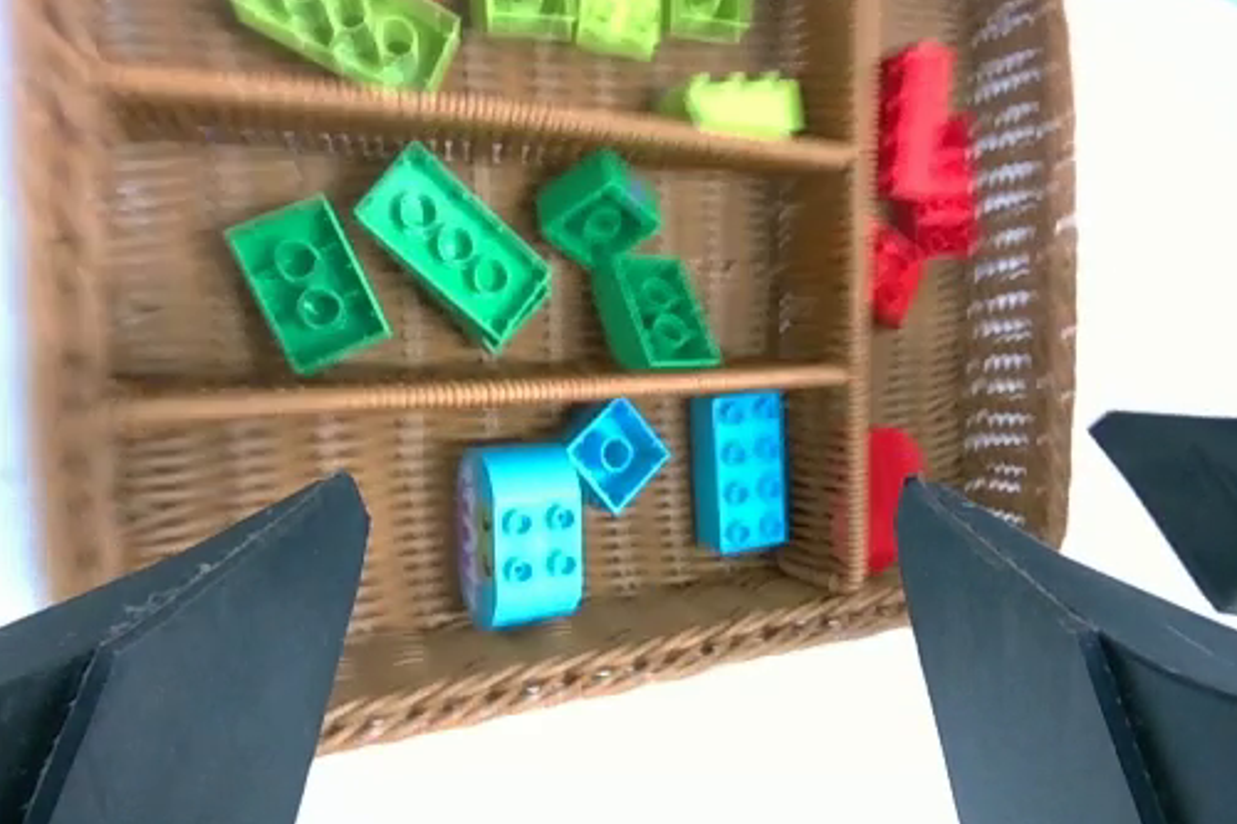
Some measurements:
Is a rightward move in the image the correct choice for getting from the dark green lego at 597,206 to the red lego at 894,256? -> yes
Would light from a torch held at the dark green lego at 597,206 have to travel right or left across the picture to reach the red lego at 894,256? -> right
